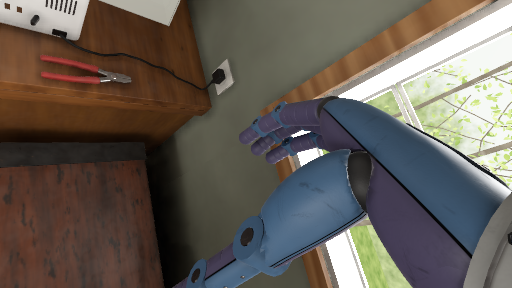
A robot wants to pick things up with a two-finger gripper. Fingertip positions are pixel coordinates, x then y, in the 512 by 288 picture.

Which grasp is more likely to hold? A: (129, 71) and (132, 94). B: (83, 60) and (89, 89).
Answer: B

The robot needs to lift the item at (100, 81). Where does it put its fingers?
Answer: [[89, 62], [91, 88]]

